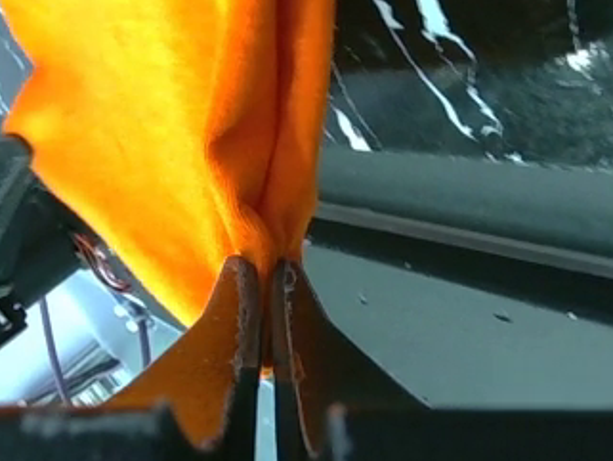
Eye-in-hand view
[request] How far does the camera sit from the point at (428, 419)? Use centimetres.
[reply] around 3.5 centimetres
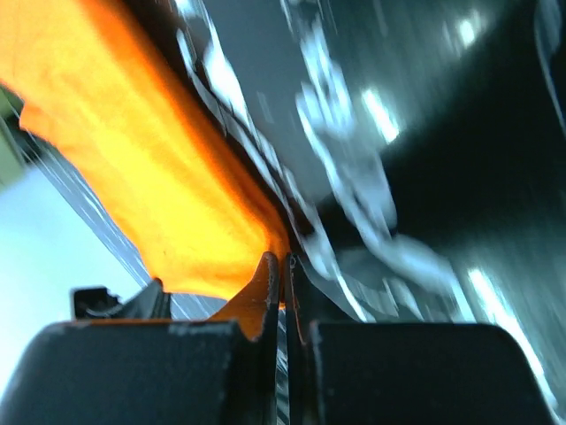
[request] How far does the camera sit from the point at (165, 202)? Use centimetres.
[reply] around 18.5 centimetres
